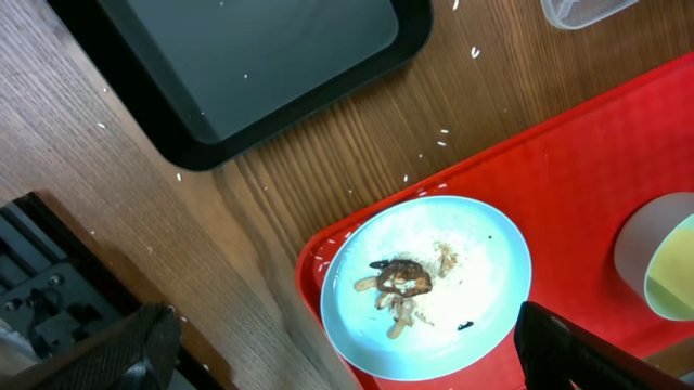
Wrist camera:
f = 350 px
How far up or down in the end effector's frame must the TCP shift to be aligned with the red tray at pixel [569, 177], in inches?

down: 1.8 inches

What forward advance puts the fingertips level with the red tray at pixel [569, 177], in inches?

around 8.2 inches

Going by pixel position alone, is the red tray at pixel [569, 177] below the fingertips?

nope

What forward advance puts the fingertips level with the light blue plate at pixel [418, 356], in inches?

around 6.4 inches

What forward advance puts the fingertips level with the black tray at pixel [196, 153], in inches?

around 6.3 inches

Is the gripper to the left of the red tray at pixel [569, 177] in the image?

yep

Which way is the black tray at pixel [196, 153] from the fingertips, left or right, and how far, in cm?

left: 10.4 centimetres

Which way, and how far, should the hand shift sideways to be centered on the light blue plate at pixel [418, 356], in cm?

right: 6.7 centimetres

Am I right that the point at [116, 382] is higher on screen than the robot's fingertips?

nope

